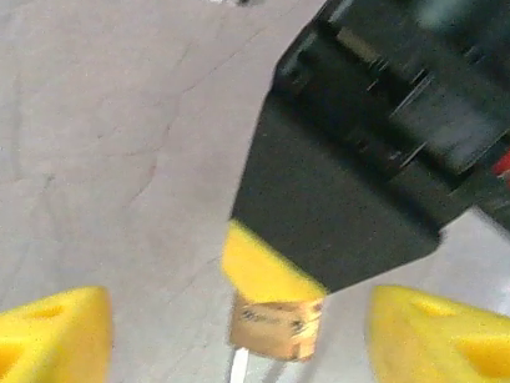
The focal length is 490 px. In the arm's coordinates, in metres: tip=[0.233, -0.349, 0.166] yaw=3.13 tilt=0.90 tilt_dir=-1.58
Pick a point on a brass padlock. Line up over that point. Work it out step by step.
Brass padlock: at (276, 326)
Spot straight below the gripper: (238, 333)
Error right in the picture ≈ 0.012 m
Error up in the picture ≈ 0.002 m
Picture right, in the arm's axes = (cos(yaw), sin(yaw)) = (cos(3.13), sin(3.13)) = (-1.000, 0.012)
Picture up, in the arm's axes = (-sin(yaw), cos(yaw)) = (-0.012, -1.000)
Move = error right · picture right + error up · picture up = 0.012 · (-1.000, 0.012) + 0.002 · (-0.012, -1.000) = (-0.012, -0.002) m
Target = tip + move = (0.233, -0.349) + (-0.012, -0.002) = (0.221, -0.351) m
Distance to move = √((-0.012)² + (-0.002)²) = 0.012 m
Lined up before the move (within 0.02 m)? 0.012 < 0.02, so yes
